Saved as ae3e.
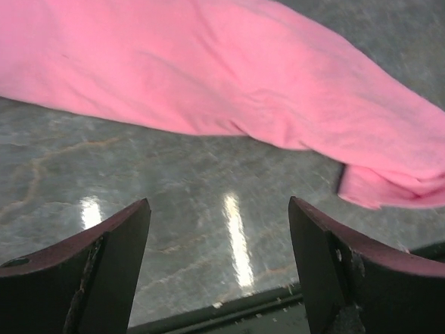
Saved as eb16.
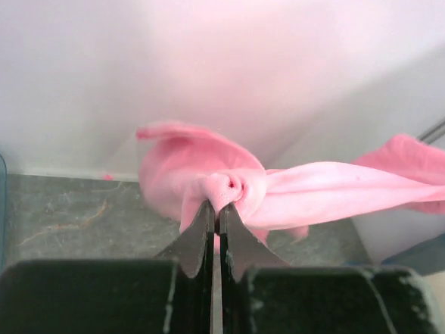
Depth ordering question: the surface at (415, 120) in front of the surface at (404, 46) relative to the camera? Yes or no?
no

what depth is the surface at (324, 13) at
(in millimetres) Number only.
470

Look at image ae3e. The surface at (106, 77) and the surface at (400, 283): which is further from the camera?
surface at (106, 77)

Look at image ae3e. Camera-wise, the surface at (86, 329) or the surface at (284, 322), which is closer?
surface at (86, 329)

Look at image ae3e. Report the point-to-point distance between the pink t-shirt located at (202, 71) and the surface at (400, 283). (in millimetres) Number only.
289

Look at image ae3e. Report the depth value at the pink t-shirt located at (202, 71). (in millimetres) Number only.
312

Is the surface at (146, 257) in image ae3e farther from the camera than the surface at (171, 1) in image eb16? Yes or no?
no

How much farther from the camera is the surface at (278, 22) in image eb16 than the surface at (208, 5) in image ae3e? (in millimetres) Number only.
157

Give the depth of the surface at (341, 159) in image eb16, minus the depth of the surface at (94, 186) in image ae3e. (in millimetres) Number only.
571

